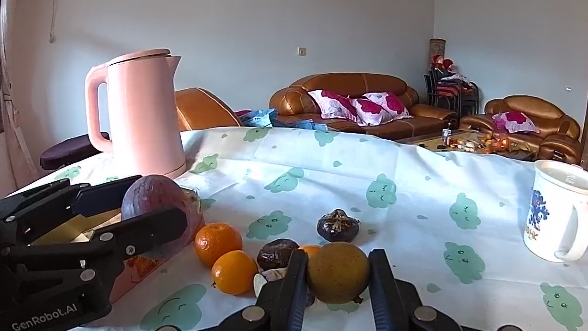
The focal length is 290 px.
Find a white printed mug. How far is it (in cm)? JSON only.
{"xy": [560, 216], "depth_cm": 23.8}
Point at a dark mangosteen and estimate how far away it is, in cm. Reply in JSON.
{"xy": [338, 225], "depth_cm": 29.1}
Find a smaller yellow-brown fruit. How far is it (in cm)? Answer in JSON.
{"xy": [338, 272], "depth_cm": 10.1}
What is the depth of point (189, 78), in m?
2.248
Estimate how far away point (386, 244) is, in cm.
30.1
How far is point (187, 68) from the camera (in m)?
2.199
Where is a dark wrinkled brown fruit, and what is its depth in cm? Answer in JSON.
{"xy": [276, 254], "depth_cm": 24.5}
